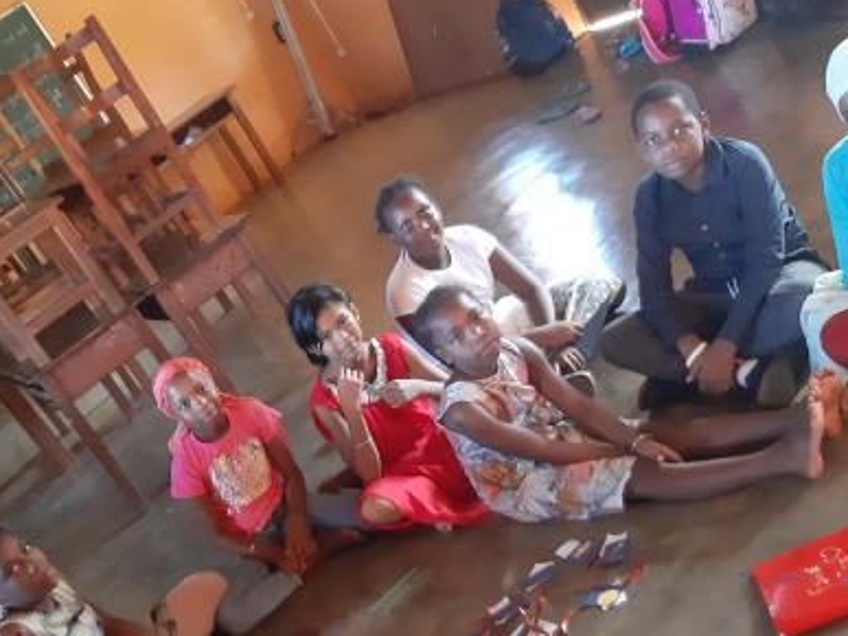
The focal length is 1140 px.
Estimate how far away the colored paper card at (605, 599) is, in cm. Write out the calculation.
Edges: (582, 605), (628, 591)
Physical size ≈ 12.3 cm
Apparent size = √((628 − 582)² + (605 − 591)²) = 48 px
Depth = focal length × physical size / apparent size = 1140 × 12.3 / 48 = 292.1 cm
